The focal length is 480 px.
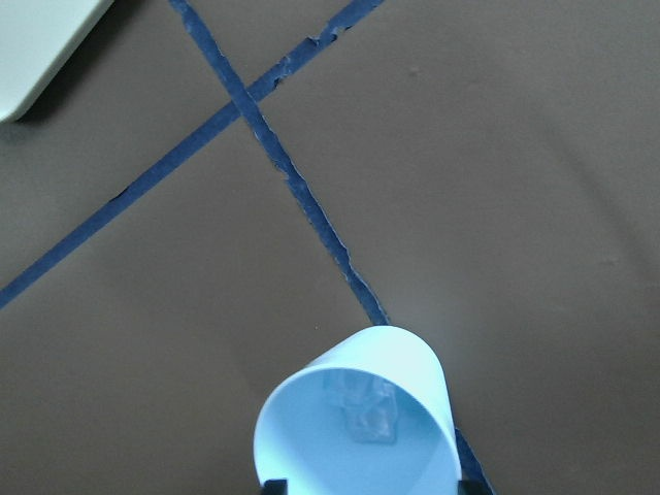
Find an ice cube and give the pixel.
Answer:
[365, 411]

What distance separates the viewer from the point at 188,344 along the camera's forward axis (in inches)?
11.05

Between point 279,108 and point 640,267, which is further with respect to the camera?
point 279,108

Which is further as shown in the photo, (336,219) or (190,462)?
(190,462)

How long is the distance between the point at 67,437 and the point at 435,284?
0.26m

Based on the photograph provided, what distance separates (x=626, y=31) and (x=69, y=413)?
0.38 meters

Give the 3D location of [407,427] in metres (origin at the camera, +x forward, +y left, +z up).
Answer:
(0.238, -0.038, -0.091)

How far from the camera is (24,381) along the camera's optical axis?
12.58 inches

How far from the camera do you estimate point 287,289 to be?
0.26 m

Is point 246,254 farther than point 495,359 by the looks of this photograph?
Yes

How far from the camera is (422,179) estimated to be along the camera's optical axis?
233 millimetres

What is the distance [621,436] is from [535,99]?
0.16m

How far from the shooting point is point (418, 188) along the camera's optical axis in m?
0.23

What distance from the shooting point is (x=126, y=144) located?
27.5 centimetres

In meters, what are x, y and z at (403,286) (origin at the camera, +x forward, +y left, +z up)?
(0.242, -0.037, -0.020)

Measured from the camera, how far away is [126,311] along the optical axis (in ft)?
0.95

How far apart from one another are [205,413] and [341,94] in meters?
0.20

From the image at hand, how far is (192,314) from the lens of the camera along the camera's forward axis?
10.92 inches
